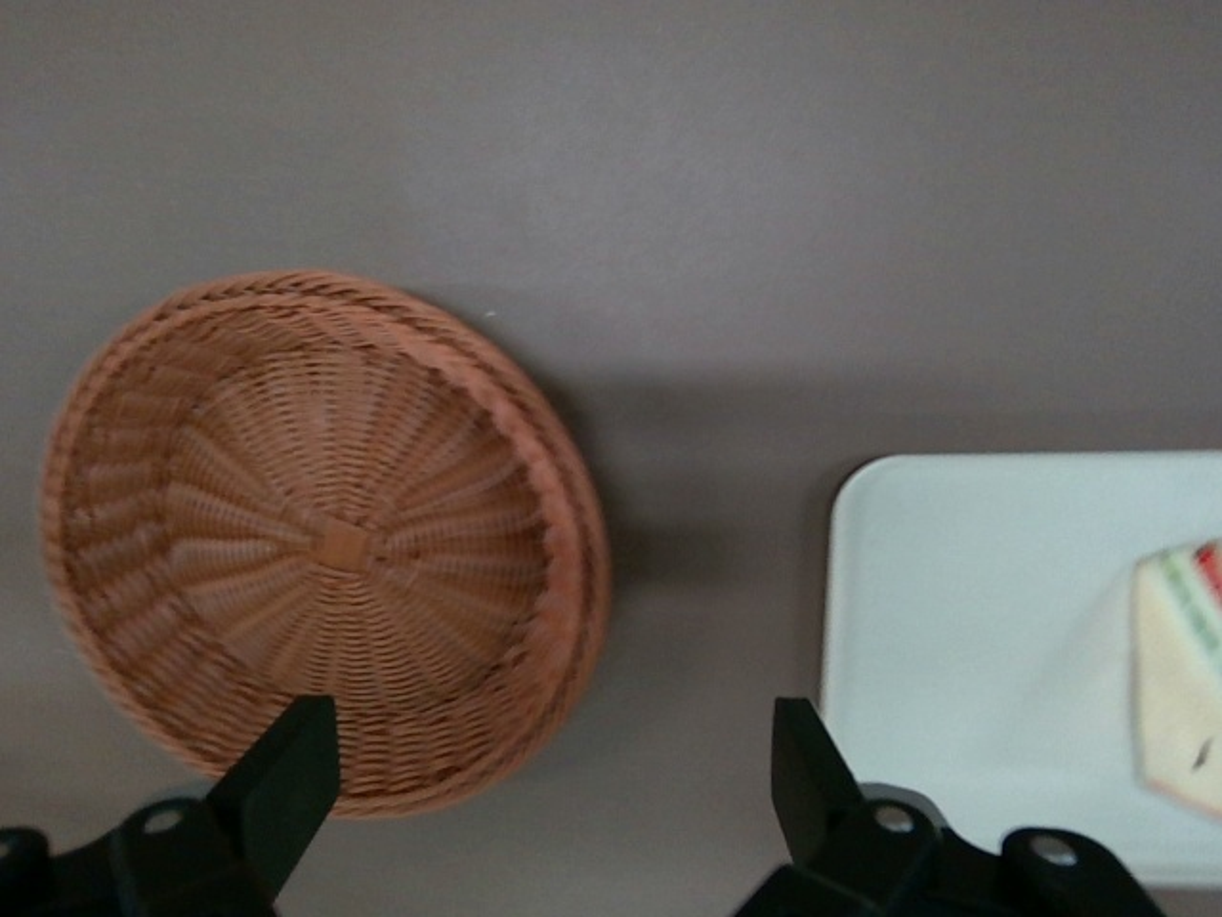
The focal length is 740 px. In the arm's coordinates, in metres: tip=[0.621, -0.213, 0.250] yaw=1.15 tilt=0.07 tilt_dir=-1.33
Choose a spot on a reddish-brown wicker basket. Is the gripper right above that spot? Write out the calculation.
Reddish-brown wicker basket: pixel (312, 491)
Spot straight below the gripper: (618, 467)
Gap right in the image: about -0.168 m
Gap up in the image: about -0.012 m
Image right, in the arm's axes = (cos(yaw), sin(yaw)) = (cos(1.15), sin(1.15)) = (0.408, 0.913)
Image up, in the arm's axes = (-sin(yaw), cos(yaw)) = (-0.913, 0.408)
Move = gap right * image right + gap up * image up = -0.168 * (0.408, 0.913) + (-0.012) * (-0.913, 0.408) = (-0.058, -0.158) m
New position = tip + move = (0.621, -0.213) + (-0.058, -0.158) = (0.563, -0.371) m
Distance to move = sqrt((-0.058)^2 + (-0.158)^2) = 0.168 m
Lined up (within 0.02 m)? 0.168 >= 0.02, so no
